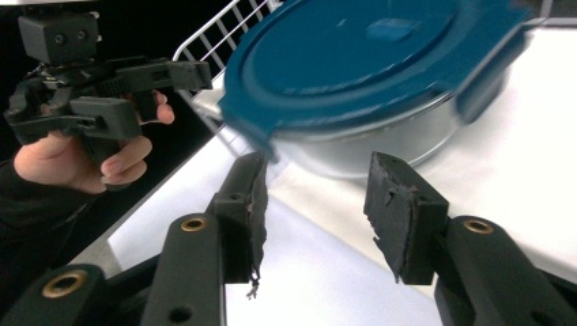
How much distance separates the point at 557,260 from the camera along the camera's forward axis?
0.863 ft

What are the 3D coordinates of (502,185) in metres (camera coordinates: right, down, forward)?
(0.234, 0.025, 0.320)

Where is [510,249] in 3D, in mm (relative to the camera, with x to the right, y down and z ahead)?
(45, 17, 59)

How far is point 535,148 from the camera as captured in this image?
33.3 centimetres

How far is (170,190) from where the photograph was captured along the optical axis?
0.57 meters

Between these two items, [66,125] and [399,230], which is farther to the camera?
[66,125]

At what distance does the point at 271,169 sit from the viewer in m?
0.49

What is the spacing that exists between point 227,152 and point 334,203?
265 mm

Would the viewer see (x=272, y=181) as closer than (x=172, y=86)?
No

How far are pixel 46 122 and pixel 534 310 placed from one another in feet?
0.81

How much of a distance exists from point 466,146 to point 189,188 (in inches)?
17.85

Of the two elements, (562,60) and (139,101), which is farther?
(562,60)

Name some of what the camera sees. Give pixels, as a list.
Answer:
- container [368,61]

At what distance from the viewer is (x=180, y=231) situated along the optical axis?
6.5cm

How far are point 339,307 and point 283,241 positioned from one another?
11.5cm

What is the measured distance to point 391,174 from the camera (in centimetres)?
8.4

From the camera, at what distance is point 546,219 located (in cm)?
28.5

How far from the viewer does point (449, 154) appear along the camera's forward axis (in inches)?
14.61
